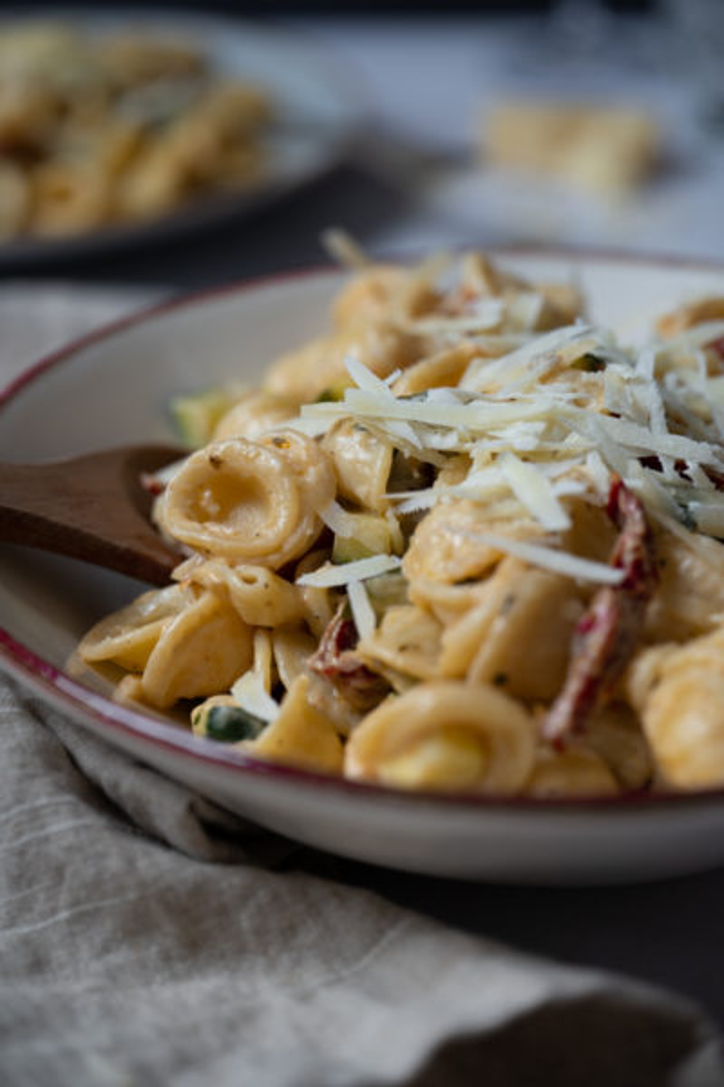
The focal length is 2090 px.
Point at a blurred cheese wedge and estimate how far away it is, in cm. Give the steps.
Location: (574, 144)
Edges: (484, 131), (659, 153)
Apparent size = sqrt((659 - 484)^2 + (153 - 131)^2) = 176 px
Actual size: about 5.1 cm
Depth = focal length * actual size / apparent size = 2090 * 5.1 / 176 = 60.6 cm
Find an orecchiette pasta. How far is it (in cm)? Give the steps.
Location: (446, 740)
Edges: (348, 741), (534, 738)
Apparent size = sqrt((534 - 348)^2 + (741 - 738)^2) = 186 px
Actual size: about 2.3 cm
Depth = focal length * actual size / apparent size = 2090 * 2.3 / 186 = 25.8 cm
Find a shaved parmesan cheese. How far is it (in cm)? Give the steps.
Location: (551, 558)
Edges: (460, 531), (621, 580)
Apparent size = sqrt((621 - 460)^2 + (580 - 531)^2) = 168 px
Actual size: about 2.2 cm
Depth = focal length * actual size / apparent size = 2090 * 2.2 / 168 = 27.4 cm
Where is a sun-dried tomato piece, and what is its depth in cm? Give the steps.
Location: (609, 620)
Edges: (560, 741), (639, 500)
Apparent size = sqrt((639 - 560)^2 + (741 - 500)^2) = 254 px
Actual size: about 3.2 cm
Depth = focal length * actual size / apparent size = 2090 * 3.2 / 254 = 26.3 cm
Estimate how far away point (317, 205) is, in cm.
57.6
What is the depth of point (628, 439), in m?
0.291
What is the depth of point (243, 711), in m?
0.289
